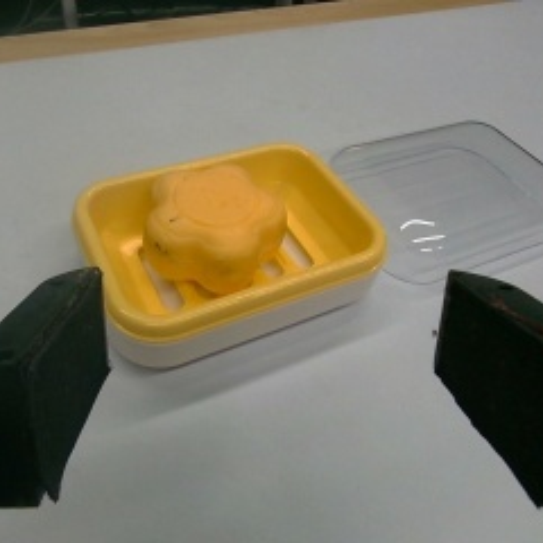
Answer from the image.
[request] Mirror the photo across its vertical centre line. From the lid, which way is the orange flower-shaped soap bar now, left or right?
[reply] right
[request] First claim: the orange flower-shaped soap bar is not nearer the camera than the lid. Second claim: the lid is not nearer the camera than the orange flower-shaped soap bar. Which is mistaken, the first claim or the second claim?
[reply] the first claim
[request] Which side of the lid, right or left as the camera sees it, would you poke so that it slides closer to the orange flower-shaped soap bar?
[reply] right
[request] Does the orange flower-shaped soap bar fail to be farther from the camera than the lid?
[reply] yes
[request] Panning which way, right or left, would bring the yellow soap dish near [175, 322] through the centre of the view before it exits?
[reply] left
